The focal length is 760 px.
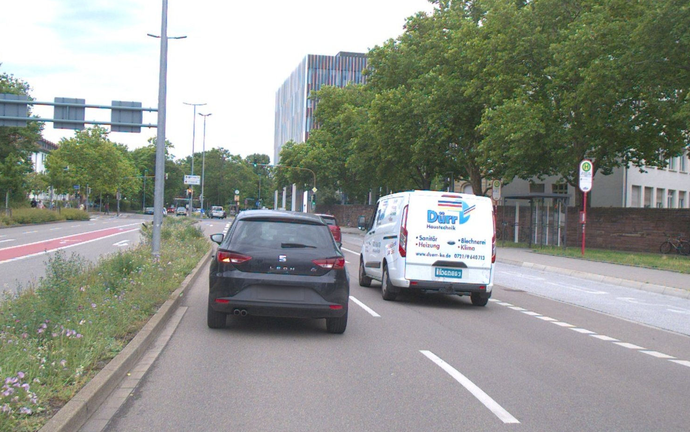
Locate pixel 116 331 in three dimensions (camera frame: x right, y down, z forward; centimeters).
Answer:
(-243, 117, 796)

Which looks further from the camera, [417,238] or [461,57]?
[461,57]

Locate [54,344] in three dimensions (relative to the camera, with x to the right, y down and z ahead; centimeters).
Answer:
(-274, 115, 705)

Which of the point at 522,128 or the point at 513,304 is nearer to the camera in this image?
the point at 513,304

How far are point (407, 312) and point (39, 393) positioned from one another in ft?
25.9

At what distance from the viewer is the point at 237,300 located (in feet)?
27.0

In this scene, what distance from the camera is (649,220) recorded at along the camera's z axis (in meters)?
41.1

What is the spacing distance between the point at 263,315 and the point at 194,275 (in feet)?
23.4

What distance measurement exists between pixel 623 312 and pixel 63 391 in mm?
11475

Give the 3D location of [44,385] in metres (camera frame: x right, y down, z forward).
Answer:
(-2.19, 1.18, 5.44)

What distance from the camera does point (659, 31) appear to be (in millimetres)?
35282

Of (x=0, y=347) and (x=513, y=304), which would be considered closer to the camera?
(x=0, y=347)

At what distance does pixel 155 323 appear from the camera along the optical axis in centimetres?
868

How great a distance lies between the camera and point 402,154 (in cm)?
5632

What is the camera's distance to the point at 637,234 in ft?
137

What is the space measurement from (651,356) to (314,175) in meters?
71.2

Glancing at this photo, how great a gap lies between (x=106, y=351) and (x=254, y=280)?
1842 mm

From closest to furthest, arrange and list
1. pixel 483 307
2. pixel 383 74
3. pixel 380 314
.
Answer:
pixel 380 314
pixel 483 307
pixel 383 74

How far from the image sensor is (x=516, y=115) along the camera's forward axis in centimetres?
4057

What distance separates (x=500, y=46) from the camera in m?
42.1

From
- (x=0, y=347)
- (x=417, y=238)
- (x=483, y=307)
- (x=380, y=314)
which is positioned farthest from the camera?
(x=483, y=307)

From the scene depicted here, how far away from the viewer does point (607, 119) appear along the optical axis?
130 ft

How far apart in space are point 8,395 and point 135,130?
1647 inches
